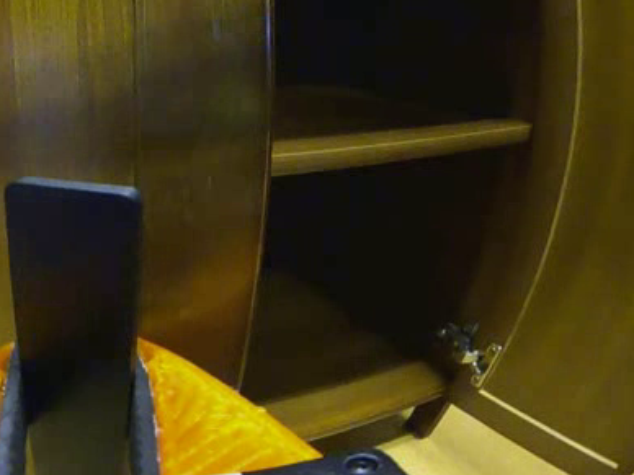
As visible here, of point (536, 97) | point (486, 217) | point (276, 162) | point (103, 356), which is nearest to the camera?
point (103, 356)

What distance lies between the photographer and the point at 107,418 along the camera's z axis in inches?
4.71

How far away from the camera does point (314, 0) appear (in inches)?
19.00

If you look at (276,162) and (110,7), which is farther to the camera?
(276,162)

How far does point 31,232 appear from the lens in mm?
99

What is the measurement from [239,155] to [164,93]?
2.8 cm

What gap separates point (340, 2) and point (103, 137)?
0.43 metres

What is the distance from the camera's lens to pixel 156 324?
0.16 metres

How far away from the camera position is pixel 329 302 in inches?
24.94

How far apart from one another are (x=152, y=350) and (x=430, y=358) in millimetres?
445

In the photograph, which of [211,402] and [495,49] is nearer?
[211,402]

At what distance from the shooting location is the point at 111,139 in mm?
131

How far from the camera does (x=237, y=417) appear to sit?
110mm

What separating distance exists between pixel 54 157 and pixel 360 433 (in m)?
0.51

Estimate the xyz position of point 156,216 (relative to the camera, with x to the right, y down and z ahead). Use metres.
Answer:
(-0.045, -0.007, 0.143)

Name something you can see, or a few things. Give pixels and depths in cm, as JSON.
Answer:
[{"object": "shelf", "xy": [397, 141], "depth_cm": 28.2}]

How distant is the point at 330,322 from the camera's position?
597 millimetres

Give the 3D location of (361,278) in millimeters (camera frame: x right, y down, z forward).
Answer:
(54, 54, 606)
